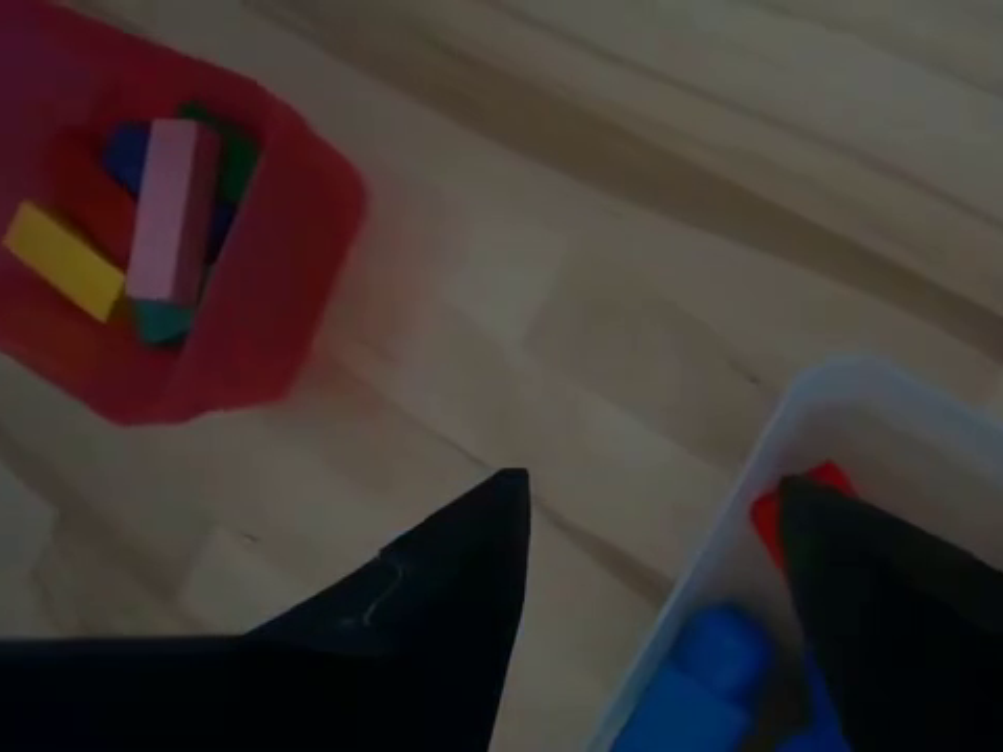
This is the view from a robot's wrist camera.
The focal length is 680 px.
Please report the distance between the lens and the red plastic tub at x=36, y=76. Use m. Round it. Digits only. 0.30
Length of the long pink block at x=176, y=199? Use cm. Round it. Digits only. 7
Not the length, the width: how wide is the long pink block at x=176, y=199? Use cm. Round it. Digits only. 3
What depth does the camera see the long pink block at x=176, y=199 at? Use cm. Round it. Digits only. 27
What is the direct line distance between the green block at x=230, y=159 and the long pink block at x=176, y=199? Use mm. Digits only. 29
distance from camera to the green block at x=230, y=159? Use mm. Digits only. 286
